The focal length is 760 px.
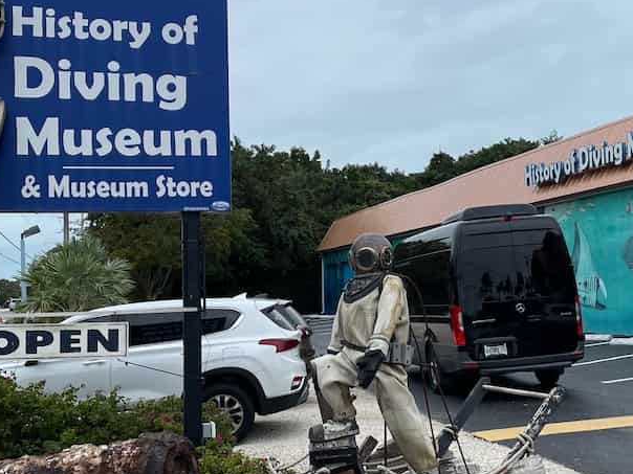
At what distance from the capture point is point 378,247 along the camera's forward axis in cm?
494

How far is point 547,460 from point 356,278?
2.98 m

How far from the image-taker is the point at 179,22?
19.8ft

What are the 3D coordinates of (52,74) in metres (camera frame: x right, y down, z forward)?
(-1.91, -1.17, 5.62)

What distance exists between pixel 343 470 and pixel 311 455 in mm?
218

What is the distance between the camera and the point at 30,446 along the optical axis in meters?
5.97

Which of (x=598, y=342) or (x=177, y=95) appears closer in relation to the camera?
(x=177, y=95)

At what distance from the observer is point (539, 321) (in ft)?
31.7

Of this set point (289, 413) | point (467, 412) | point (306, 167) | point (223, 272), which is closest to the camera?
point (467, 412)

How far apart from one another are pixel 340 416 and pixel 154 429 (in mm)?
2052

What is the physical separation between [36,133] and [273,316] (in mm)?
3766

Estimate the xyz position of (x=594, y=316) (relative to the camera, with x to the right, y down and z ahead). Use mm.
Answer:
(7162, 2052, 19074)

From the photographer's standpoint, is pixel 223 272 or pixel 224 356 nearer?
pixel 224 356

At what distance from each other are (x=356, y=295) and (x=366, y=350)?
15.0 inches

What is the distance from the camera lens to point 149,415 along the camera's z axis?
6.41m

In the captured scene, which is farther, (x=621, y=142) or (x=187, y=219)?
(x=621, y=142)

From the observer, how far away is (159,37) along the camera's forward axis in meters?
5.96

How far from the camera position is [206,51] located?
6059 millimetres

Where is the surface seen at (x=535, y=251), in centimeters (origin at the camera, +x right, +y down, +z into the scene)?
(285, 19, 973)

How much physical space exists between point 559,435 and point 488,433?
32.3 inches

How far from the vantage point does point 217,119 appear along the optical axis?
6.00m

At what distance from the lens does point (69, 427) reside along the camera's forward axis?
6132mm

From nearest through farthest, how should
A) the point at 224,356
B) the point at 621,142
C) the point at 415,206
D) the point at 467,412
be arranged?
the point at 467,412 < the point at 224,356 < the point at 621,142 < the point at 415,206
